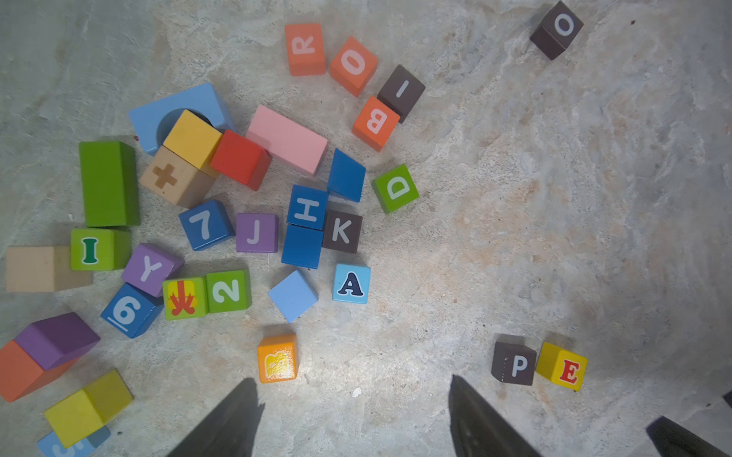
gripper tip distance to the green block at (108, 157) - 23.2 centimetres
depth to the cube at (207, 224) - 19.6 centimetres
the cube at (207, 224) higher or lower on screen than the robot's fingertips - higher
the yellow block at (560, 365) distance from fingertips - 22.5 centimetres
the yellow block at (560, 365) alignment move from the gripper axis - 17.8 centimetres to the right, 10.3 centimetres down
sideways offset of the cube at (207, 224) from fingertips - 11.4 centimetres to the left
